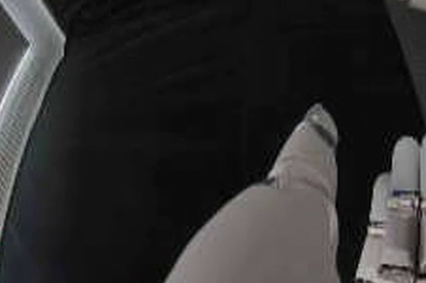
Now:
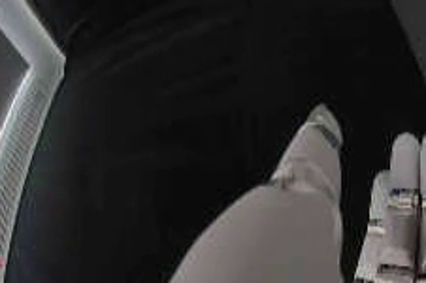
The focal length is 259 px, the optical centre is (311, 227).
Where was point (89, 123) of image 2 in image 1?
[87, 106]
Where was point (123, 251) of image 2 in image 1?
[117, 236]
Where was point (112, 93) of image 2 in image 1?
[111, 77]
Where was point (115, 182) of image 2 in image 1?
[112, 166]
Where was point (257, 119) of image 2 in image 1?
[253, 114]
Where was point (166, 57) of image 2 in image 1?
[167, 45]
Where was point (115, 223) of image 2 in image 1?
[110, 208]
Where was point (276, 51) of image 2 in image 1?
[275, 48]
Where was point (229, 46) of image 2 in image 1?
[229, 39]
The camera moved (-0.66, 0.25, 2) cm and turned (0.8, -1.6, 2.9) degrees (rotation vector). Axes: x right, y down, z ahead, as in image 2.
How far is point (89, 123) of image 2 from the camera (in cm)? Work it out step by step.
In image 1: (87, 106)
Lens distortion: too large to triangulate
Depth by eye ≈ 97.3 cm
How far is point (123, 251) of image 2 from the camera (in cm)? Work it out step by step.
In image 1: (117, 236)
Lens distortion: too large to triangulate
Depth by eye ≈ 67.6 cm
